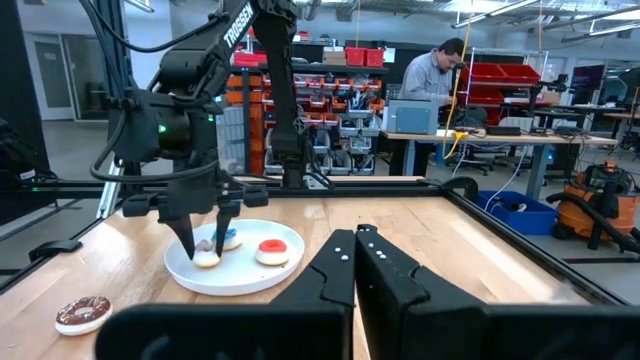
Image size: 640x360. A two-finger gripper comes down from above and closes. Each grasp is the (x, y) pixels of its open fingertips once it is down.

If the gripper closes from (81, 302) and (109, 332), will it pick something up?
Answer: Yes

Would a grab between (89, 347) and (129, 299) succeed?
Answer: No

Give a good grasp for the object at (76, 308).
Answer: [[43, 335], [122, 307]]

